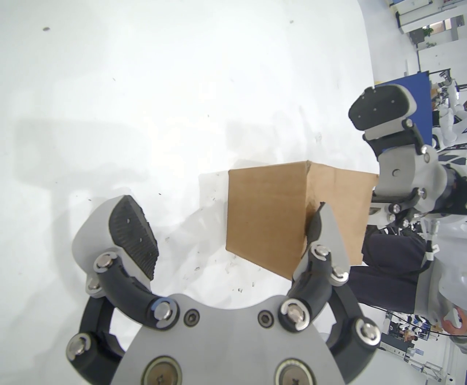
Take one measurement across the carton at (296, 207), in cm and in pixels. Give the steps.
True size: about 8.0 cm
Endpoints: (283, 276), (306, 161)
Size in the image = sqrt((306 - 283)^2 + (276 - 161)^2) = 117 px
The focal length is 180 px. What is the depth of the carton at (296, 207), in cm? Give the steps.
Depth = focal length * true size / size in the image = 180 * 8.0 / 117 = 12.3 cm
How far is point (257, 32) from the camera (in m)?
0.185
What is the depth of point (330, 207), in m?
0.111
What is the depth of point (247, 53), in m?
0.178
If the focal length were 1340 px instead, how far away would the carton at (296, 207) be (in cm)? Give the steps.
Depth = focal length * true size / size in the image = 1340 * 8.0 / 117 = 91.6 cm
